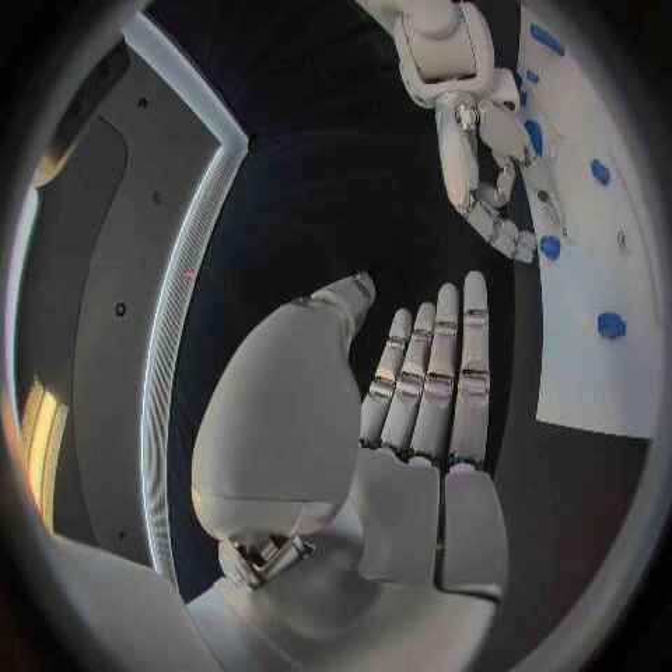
<question>What depth would a depth sensor at the camera report for the spot at x=308, y=216? Round it. Use a full sentence.</question>
<answer>The distance from the camera to the spot at x=308, y=216 is 68 cm.</answer>
<question>Find the distance between the spot at x=241, y=230 and the camera. Round it. Use a full sentence.</question>
<answer>The distance from the camera to the spot at x=241, y=230 is 86 cm.</answer>
<question>What's the range from the camera to the spot at x=230, y=158? Round it. Use a full sentence.</question>
<answer>From where the picture was taken, the spot at x=230, y=158 is about 107 cm away.</answer>
<question>Report the depth value at the spot at x=219, y=357. Round it. Use a full sentence.</question>
<answer>The camera sees the spot at x=219, y=357 at a depth of 72 cm.</answer>
<question>The spot at x=185, y=305 is how far from the camera? Round it. Use a full sentence.</question>
<answer>The camera's distance to the spot at x=185, y=305 comes out to 94 cm.</answer>
<question>camera to the spot at x=170, y=305 distance pls
Round it. Use a full sentence.</question>
<answer>The spot at x=170, y=305 is at a depth of 88 cm.</answer>
<question>Depth to the spot at x=175, y=424, please. Round it. Use a full sentence.</question>
<answer>Judging by eye, the spot at x=175, y=424 is 80 cm from the camera.</answer>
